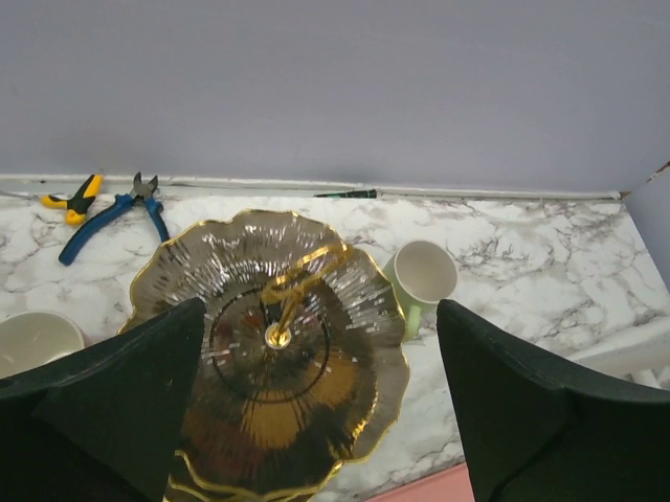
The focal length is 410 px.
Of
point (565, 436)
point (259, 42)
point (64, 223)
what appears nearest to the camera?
point (565, 436)

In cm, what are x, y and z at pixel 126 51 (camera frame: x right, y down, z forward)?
(-20.7, -19.9, 39.5)

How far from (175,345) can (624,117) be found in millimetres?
699

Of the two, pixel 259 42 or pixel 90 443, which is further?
pixel 259 42

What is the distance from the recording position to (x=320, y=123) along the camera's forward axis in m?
0.519

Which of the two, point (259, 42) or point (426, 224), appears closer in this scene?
point (259, 42)

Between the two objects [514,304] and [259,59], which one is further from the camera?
[514,304]

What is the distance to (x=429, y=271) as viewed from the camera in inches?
20.00

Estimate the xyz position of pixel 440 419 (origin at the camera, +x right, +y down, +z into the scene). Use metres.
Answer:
(0.125, 0.202, 0.504)

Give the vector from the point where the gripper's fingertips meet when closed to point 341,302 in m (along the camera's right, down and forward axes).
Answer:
(0.009, 0.013, 0.128)

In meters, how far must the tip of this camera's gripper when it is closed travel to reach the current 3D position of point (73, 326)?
0.308

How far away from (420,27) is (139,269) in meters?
0.417

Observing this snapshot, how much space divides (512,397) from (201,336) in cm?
10.5

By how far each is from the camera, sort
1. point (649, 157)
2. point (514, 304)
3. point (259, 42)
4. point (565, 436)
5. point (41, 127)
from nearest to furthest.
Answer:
point (565, 436) → point (259, 42) → point (41, 127) → point (514, 304) → point (649, 157)

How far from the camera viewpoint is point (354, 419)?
9.82 inches

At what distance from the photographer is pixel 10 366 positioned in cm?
36.5

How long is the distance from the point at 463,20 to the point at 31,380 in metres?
0.468

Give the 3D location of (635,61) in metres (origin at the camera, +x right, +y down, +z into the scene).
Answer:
(0.363, -0.238, 0.495)

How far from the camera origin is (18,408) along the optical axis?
6.3 cm

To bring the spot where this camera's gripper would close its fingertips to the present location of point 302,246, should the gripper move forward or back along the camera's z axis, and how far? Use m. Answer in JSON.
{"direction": "forward", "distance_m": 0.130}

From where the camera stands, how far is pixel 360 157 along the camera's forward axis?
1.931 feet

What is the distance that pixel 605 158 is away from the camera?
67.9 cm

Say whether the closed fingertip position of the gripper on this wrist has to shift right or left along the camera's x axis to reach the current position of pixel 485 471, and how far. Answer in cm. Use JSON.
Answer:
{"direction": "right", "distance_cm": 4.4}

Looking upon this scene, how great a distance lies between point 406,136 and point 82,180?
43.3cm

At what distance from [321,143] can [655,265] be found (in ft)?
2.147

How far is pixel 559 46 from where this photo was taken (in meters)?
0.460

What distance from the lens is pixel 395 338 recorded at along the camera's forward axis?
27.1cm
